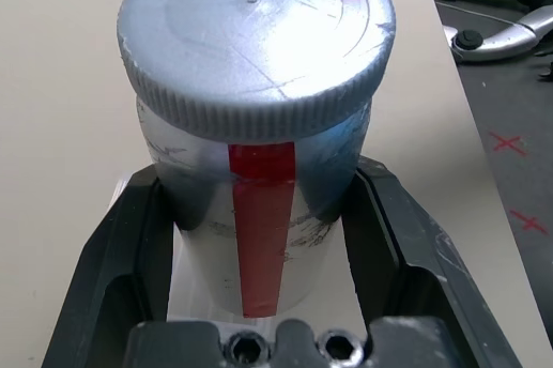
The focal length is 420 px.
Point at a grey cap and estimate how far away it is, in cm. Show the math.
Pixel: (257, 40)
Opposite edges: (119, 40), (393, 40)
Size in pixels = 393 − 119 = 274 px
True size ≈ 4.6 cm
Depth = focal length × true size ÷ size in pixels = 420 × 4.6 ÷ 274 = 7.1 cm
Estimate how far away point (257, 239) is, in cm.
9.5
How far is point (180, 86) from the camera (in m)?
0.064
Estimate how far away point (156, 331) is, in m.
0.064
